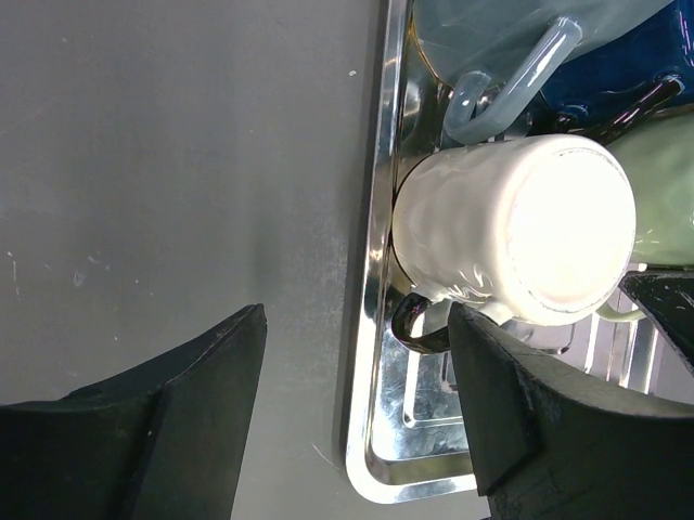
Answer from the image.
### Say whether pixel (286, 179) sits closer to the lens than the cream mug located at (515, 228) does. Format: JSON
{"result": false}

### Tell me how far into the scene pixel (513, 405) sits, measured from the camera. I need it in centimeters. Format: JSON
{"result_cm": 8.6}

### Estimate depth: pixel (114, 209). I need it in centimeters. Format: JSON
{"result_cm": 19.1}

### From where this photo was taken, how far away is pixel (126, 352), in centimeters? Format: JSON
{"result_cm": 20.0}

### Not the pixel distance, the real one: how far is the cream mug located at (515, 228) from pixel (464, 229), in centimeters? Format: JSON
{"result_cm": 2.1}

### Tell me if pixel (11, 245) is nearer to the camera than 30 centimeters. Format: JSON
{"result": true}

